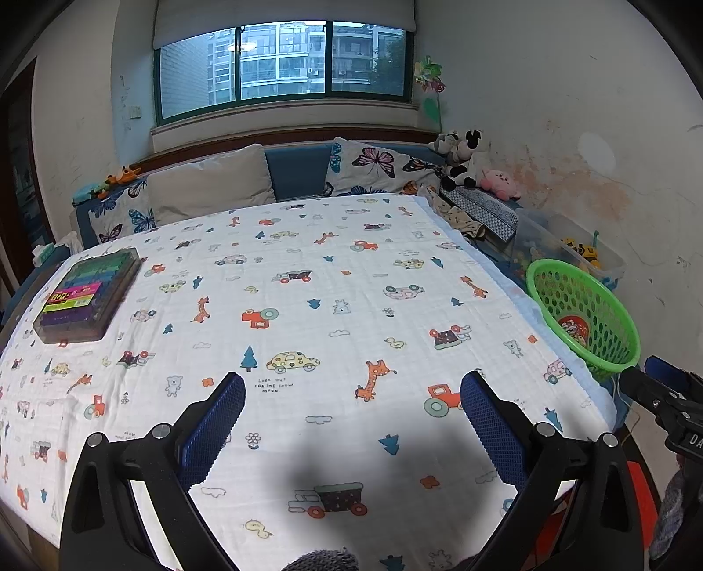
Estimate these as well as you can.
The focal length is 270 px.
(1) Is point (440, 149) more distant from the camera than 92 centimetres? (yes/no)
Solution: Yes
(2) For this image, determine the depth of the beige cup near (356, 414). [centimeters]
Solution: No beige cup in view
